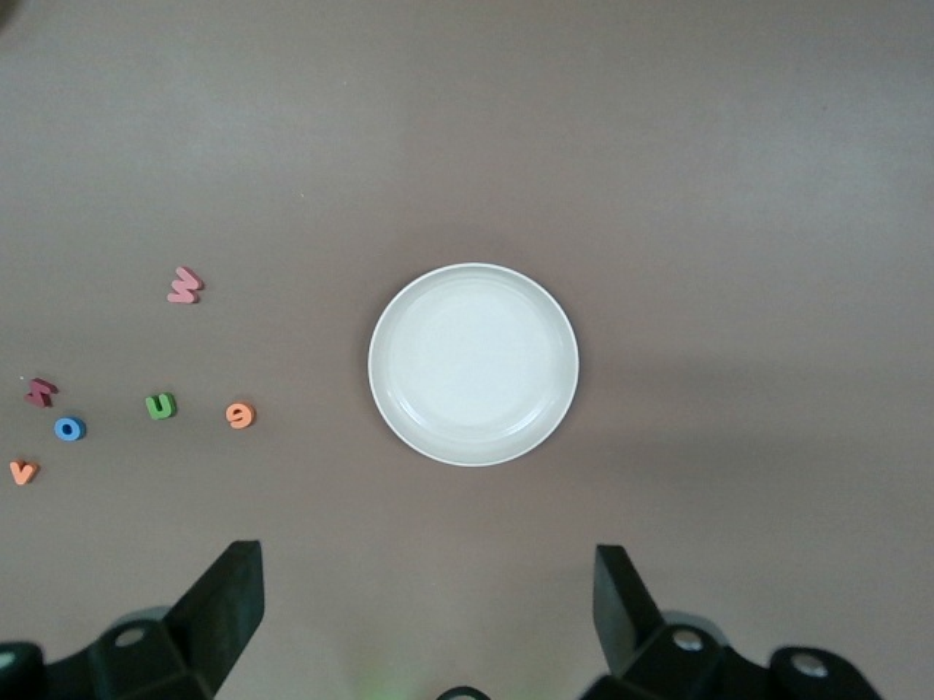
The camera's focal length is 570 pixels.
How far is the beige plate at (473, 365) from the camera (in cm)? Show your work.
Actual span ≈ 20.0 cm
Opposite edges: (368, 364), (578, 364)
Span in pixels = 578 - 368 = 210 px
Depth = focal length * actual span / span in pixels = 570 * 20.0 / 210 = 54.3 cm
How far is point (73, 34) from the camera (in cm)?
49.5
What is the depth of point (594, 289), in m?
0.541
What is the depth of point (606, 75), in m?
0.500
